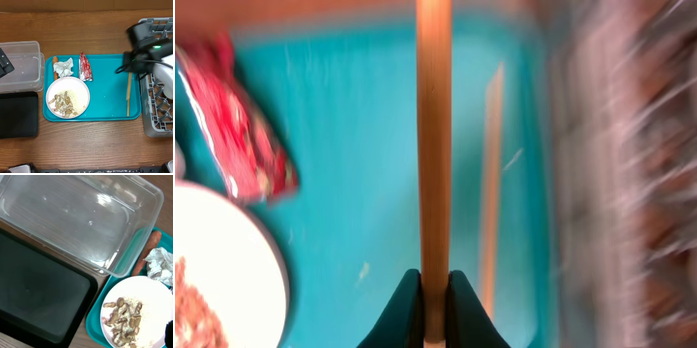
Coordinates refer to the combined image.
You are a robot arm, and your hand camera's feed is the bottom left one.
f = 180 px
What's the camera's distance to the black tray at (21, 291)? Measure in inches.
I'd estimate 15.2 in.

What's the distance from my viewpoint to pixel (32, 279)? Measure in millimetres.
I'd say 389 mm.

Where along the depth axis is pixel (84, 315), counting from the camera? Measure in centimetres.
Around 40.0 cm.

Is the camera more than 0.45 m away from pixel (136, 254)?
no

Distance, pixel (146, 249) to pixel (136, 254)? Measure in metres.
The distance is about 0.090 m.

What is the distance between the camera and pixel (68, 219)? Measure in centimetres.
Close to 40.5 cm.

